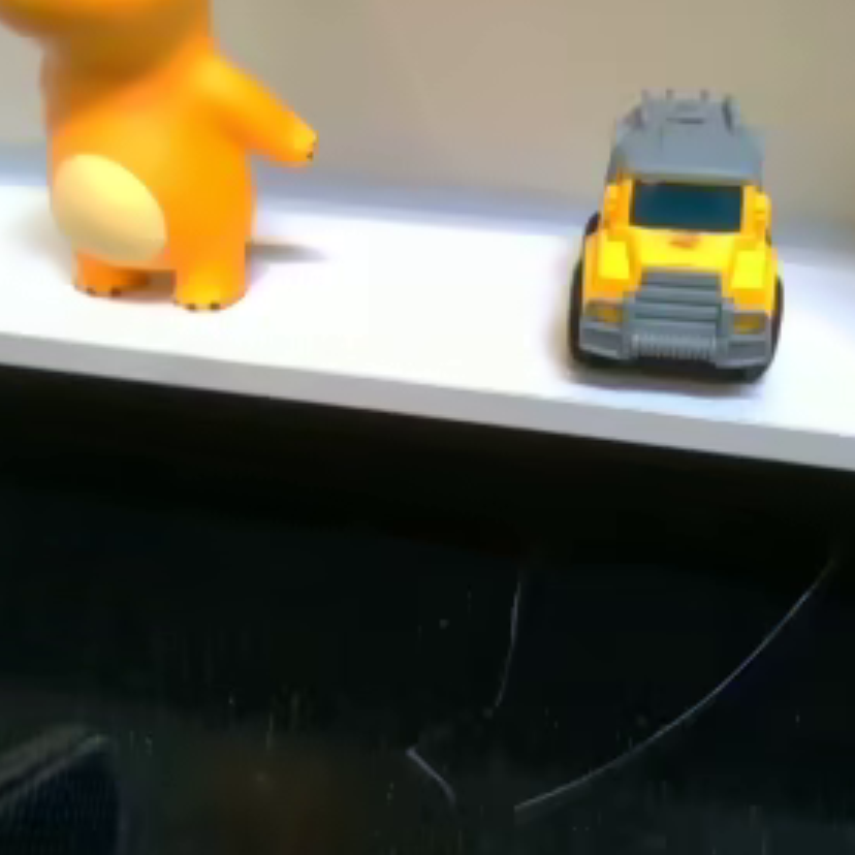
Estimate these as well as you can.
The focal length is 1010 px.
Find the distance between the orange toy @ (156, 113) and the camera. 30.9 cm
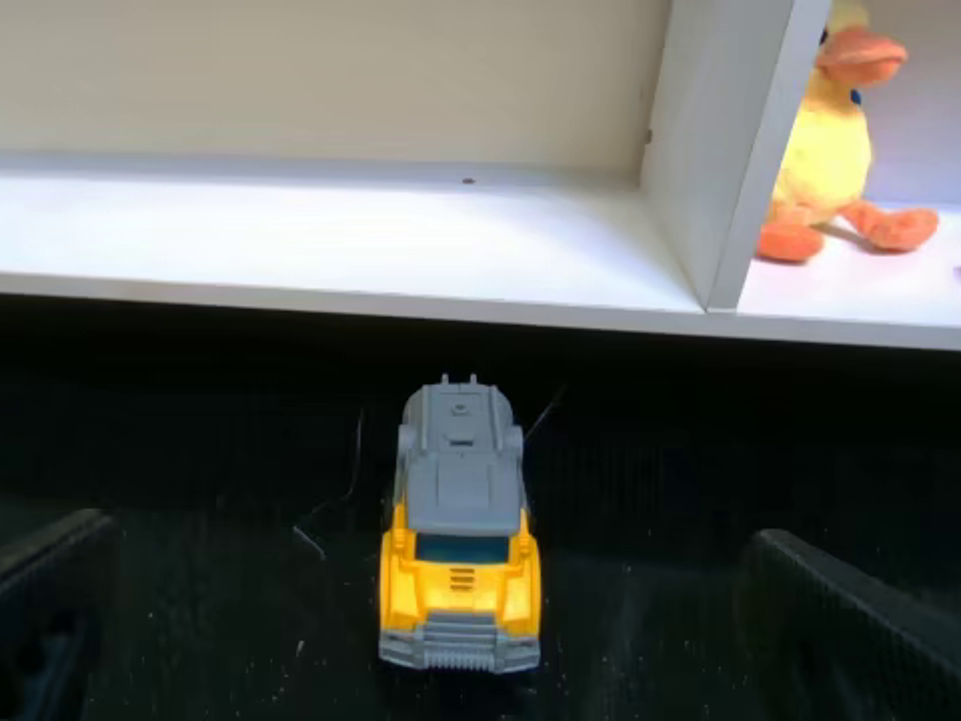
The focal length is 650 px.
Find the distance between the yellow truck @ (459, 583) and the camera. 21.8 cm
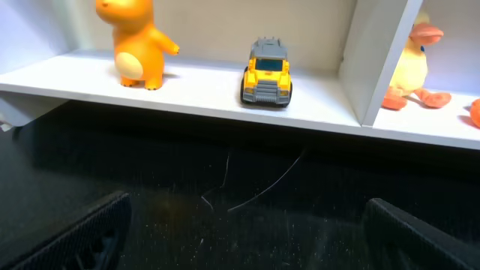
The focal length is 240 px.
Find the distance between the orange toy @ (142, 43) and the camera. 31.0 cm
